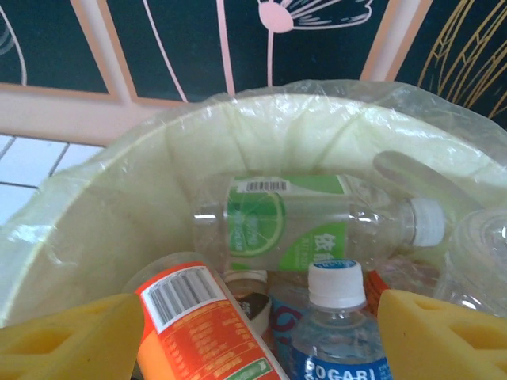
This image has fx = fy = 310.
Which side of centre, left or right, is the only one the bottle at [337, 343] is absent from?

left

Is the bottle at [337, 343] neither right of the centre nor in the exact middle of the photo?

no

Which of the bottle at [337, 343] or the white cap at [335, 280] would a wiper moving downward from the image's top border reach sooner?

the white cap

